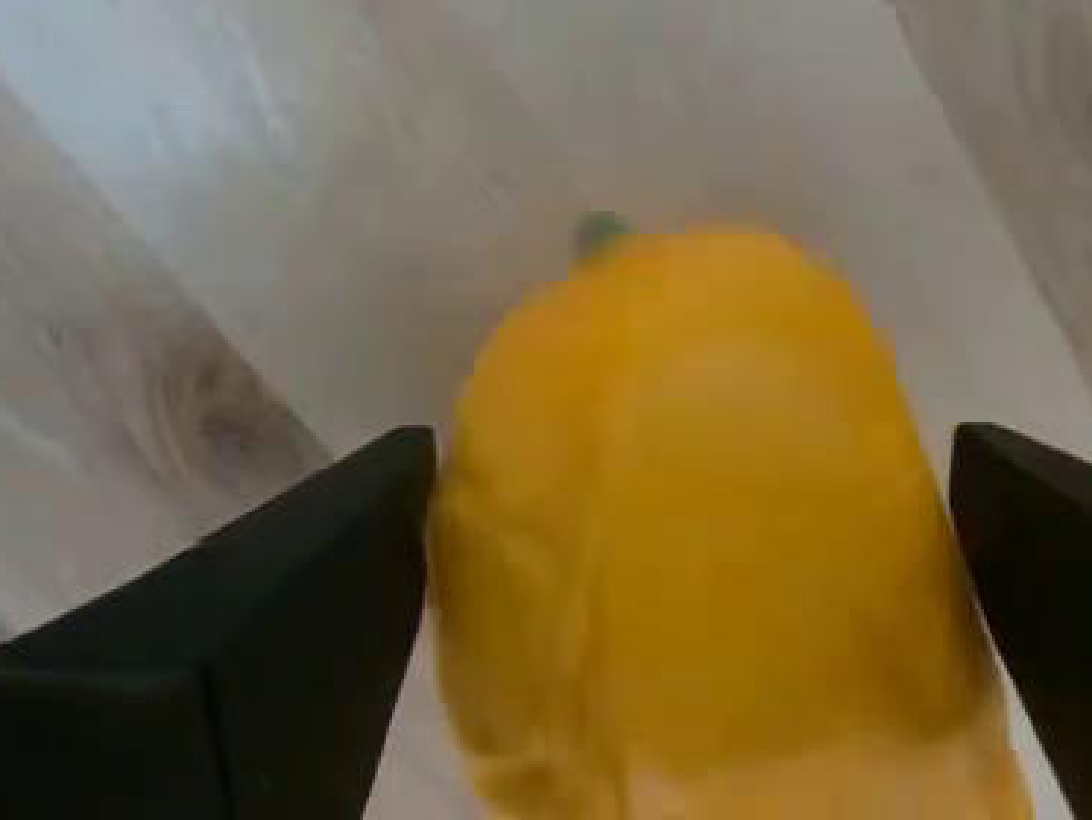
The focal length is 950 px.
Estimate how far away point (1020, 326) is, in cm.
13.6
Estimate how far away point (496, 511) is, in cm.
9.3
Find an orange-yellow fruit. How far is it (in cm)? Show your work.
Location: (686, 511)
Endpoints: (428, 516), (947, 516)
Span in the image = 947 - 428 = 519 px
Real span ≈ 5.3 cm
Distance from the camera = focal length * real span / span in the image = 950 * 5.3 / 519 = 9.7 cm
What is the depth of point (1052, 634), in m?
0.087
